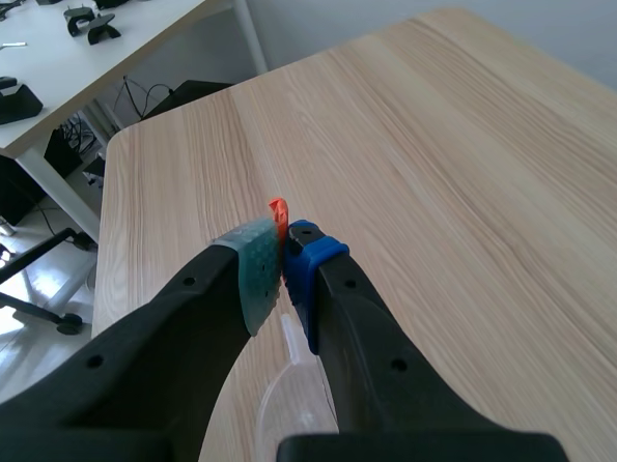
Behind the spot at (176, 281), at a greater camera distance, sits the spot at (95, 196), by 1130mm.
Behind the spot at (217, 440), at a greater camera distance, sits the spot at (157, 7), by 659mm.
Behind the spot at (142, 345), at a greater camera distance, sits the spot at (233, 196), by 401mm.
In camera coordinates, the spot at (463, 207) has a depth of 382mm.
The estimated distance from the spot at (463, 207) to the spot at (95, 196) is 1148mm.
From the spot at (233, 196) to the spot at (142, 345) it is 409mm.
